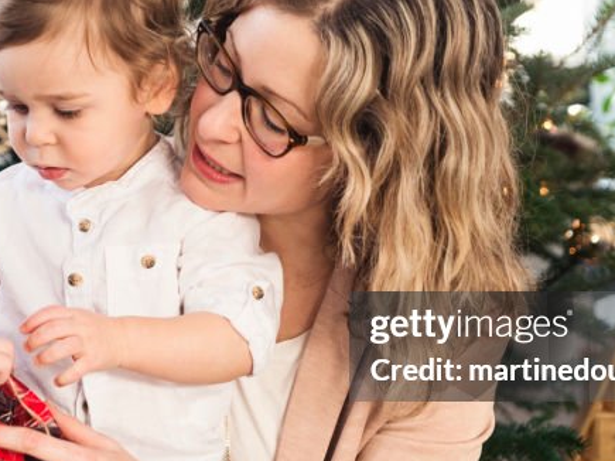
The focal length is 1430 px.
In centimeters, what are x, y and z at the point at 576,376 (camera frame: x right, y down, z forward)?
(46, 25, 253)

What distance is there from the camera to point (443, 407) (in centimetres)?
139

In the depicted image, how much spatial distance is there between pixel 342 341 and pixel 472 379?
0.13 meters

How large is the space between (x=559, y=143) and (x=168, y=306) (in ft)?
4.55

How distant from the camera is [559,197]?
87.4 inches

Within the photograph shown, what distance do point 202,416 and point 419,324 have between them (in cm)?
22

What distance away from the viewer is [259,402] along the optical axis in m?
1.47

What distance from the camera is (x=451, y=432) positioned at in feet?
4.57

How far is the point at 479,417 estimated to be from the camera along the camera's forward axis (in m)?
1.41

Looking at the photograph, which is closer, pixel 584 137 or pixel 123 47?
pixel 123 47

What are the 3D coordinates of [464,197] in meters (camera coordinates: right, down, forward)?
(0.15, -0.03, 1.35)

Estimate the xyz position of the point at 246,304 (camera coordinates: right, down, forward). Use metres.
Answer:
(-0.06, 0.07, 1.32)

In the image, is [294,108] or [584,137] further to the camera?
[584,137]

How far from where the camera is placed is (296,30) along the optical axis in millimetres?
1347

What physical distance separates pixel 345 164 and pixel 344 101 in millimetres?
59

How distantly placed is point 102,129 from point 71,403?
26 centimetres

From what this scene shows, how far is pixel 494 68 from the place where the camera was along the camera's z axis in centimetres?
140

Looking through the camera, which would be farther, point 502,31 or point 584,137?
point 584,137

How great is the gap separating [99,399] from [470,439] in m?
0.36

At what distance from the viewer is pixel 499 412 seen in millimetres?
2751

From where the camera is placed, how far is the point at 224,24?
139 centimetres
